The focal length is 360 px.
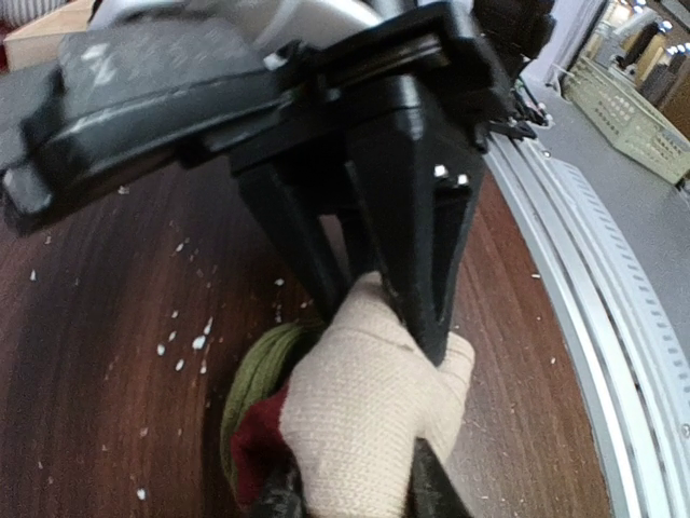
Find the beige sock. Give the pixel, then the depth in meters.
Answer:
(356,421), 0.074 meters

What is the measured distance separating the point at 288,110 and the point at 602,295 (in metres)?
0.23

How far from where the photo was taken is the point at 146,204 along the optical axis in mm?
162

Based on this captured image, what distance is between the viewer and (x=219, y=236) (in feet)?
0.53

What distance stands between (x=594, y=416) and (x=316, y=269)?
161 millimetres

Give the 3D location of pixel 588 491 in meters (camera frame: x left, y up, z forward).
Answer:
(-0.109, -0.104, 0.124)

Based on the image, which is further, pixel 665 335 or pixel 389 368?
pixel 665 335

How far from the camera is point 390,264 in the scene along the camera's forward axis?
97 mm

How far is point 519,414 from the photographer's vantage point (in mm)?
143

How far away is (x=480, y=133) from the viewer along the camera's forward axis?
115 mm

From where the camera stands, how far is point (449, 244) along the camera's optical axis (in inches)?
4.81

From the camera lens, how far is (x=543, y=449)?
5.28 inches

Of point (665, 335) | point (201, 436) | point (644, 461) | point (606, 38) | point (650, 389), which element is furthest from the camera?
point (606, 38)

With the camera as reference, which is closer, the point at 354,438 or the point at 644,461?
the point at 354,438

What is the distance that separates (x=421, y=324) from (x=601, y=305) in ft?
0.57

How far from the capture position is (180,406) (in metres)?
0.11

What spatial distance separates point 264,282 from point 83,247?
0.09 m

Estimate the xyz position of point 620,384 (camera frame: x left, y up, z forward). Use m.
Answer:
(-0.155, -0.067, 0.165)
